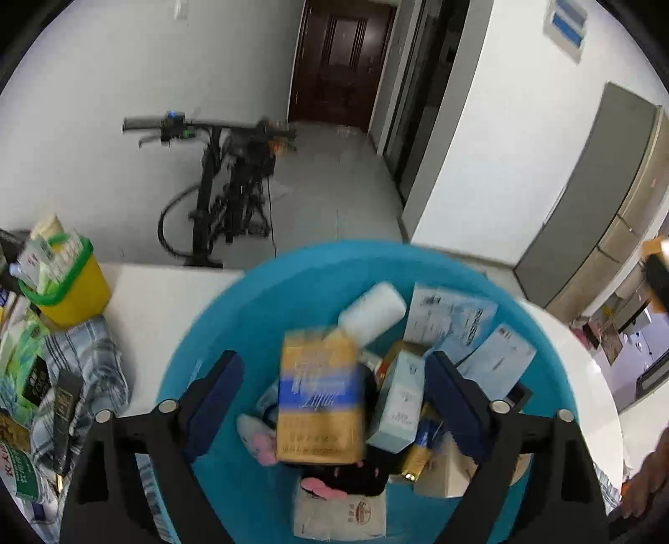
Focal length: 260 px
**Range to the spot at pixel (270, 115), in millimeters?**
2283 mm

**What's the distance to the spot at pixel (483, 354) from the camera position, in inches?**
6.4 in

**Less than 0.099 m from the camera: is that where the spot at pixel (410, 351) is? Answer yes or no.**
no

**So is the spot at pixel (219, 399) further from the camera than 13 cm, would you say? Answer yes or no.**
no

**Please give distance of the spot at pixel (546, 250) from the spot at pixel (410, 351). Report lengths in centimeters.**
180.2 cm

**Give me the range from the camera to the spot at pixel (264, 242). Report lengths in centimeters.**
139.8 cm

